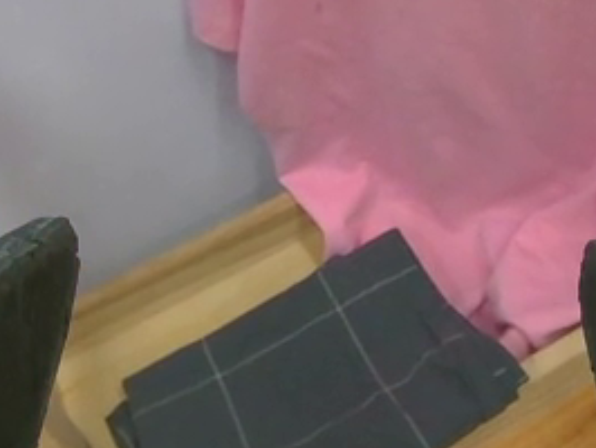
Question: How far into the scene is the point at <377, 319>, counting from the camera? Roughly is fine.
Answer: around 25 in

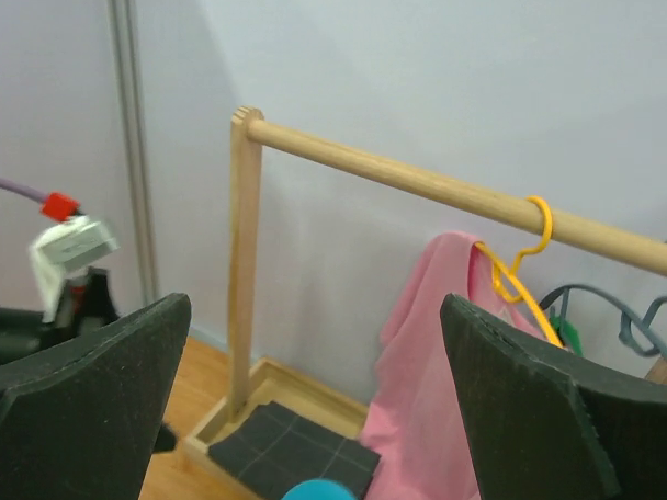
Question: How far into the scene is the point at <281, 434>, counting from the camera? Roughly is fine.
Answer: around 30 in

